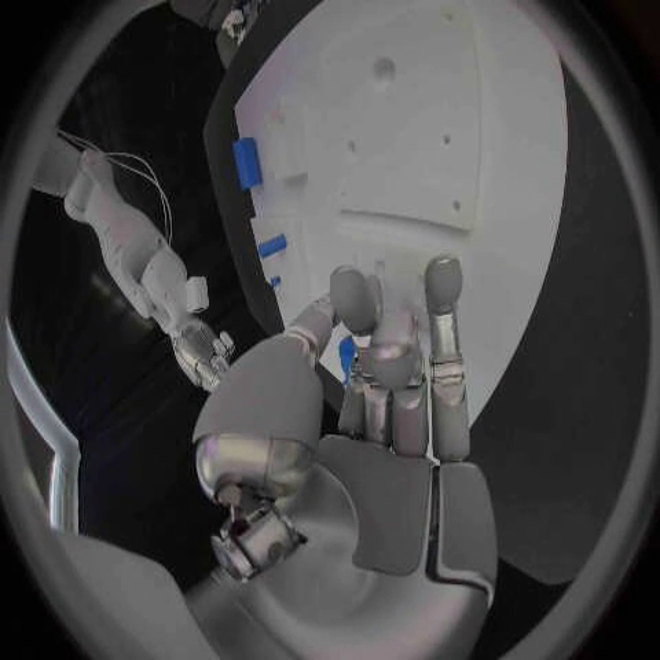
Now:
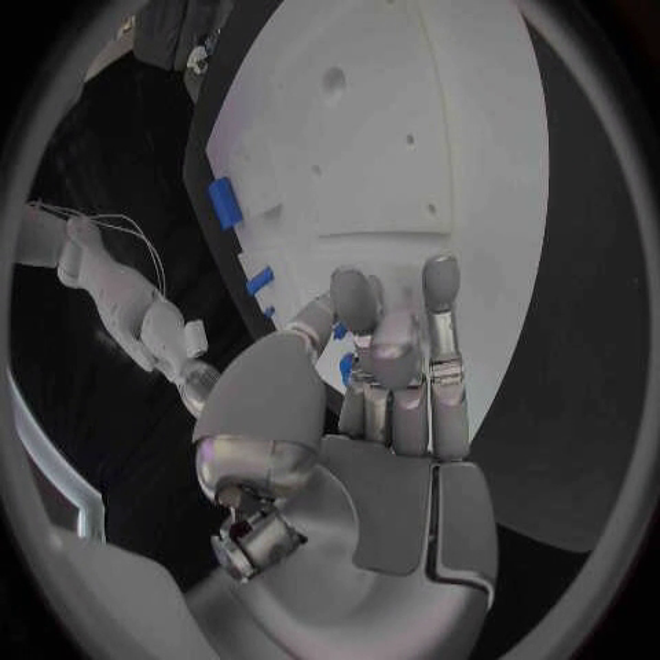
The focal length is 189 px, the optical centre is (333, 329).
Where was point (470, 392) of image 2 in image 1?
[470, 392]
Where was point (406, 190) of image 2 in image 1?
[435, 184]
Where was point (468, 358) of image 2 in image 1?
[468, 357]
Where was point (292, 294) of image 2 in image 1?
[302, 266]
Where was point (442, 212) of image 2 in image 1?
[465, 210]
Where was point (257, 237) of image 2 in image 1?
[275, 203]
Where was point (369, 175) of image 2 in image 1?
[402, 162]
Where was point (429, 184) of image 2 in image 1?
[457, 184]
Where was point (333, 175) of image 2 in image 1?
[367, 155]
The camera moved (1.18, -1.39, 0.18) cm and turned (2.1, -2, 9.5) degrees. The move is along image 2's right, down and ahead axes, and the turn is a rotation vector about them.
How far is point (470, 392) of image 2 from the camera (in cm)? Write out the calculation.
In image 1: (470, 392)
Lens distortion: too large to triangulate
Depth: about 13.5 cm
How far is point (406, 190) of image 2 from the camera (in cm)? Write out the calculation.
In image 1: (435, 184)
Lens distortion: too large to triangulate
Depth: about 8.8 cm
